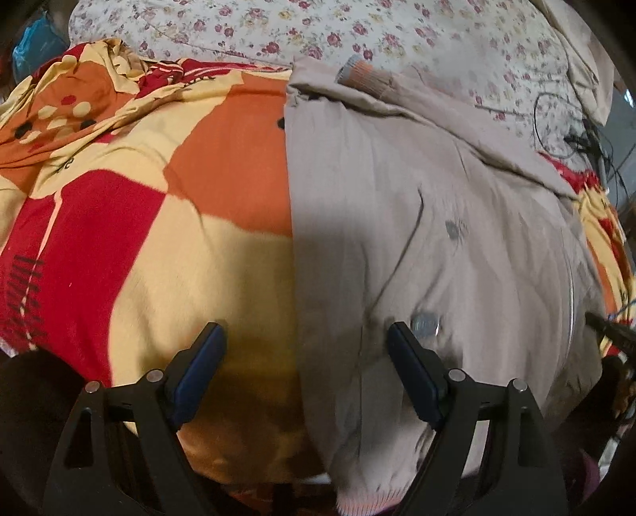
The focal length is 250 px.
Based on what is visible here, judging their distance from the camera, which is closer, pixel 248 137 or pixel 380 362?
pixel 380 362

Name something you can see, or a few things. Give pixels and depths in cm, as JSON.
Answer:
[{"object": "orange blanket", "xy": [222, 190], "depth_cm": 14.9}]

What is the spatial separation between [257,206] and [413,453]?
0.548 feet

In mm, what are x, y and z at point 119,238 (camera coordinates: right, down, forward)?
(-119, -14, 123)

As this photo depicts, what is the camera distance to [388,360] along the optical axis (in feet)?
0.35

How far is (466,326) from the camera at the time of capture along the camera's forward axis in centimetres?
11.8

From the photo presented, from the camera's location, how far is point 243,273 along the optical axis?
12.8 centimetres

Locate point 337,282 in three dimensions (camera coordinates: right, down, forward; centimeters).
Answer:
(1.5, 1.1, 12.2)

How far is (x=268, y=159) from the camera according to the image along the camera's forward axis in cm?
16.6

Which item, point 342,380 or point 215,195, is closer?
point 342,380

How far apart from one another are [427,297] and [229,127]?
0.663 ft

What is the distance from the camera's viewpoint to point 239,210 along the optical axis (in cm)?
14.4

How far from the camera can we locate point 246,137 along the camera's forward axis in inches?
7.04

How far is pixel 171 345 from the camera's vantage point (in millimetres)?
106

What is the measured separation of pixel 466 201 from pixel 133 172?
0.864 feet

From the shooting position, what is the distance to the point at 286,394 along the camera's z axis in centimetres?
10.6

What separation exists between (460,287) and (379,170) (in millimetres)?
98
